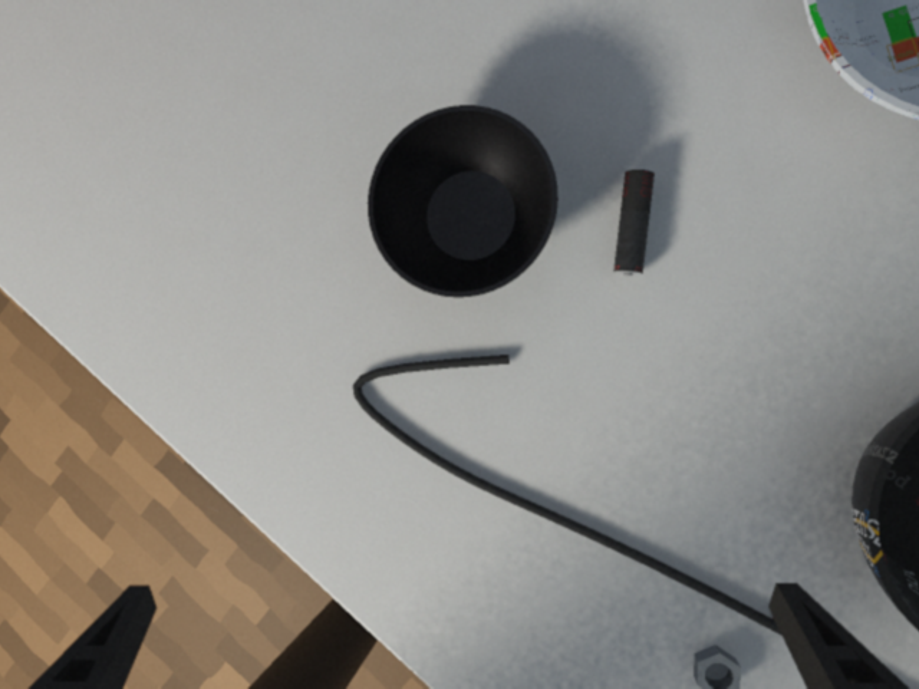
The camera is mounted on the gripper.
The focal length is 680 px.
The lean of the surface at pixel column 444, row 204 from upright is 90°.
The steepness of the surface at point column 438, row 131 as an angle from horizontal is 65°.
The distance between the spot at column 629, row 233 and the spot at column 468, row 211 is 8.3 cm.
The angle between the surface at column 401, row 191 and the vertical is 33°.
